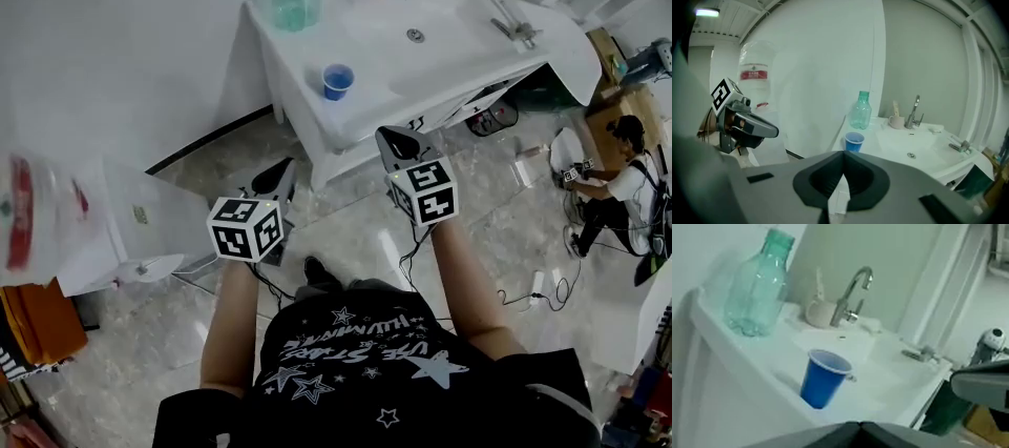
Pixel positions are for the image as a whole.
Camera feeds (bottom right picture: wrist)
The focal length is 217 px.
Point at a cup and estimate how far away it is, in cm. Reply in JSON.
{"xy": [822, 376], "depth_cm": 30.7}
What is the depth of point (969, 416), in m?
2.31
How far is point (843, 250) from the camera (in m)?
1.04
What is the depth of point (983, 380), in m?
0.17
